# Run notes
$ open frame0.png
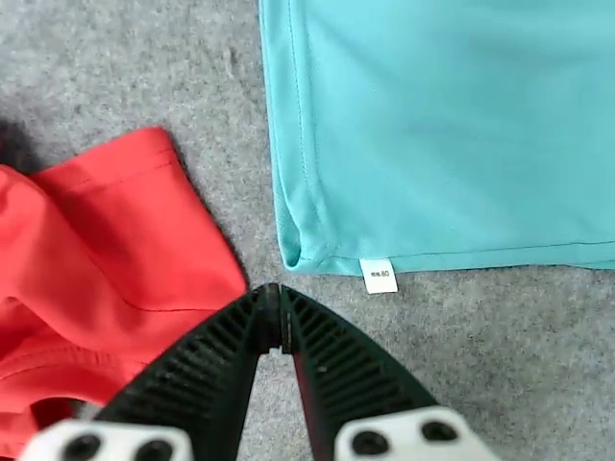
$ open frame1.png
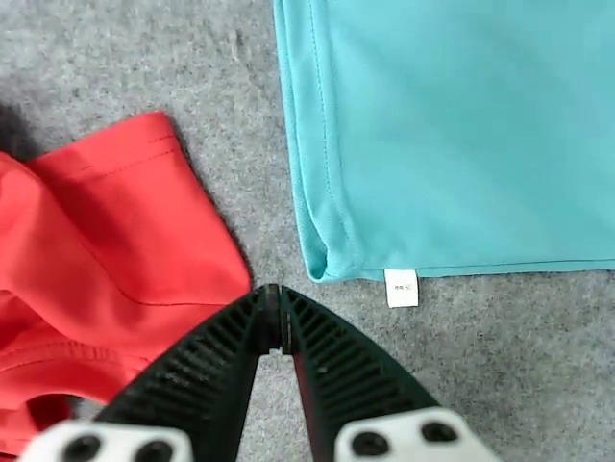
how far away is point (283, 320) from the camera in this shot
11.6 cm
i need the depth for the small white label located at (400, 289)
21.1 cm
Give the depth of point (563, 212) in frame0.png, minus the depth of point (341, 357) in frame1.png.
12.0 cm
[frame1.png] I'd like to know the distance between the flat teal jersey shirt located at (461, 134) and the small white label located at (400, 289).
7.7 cm
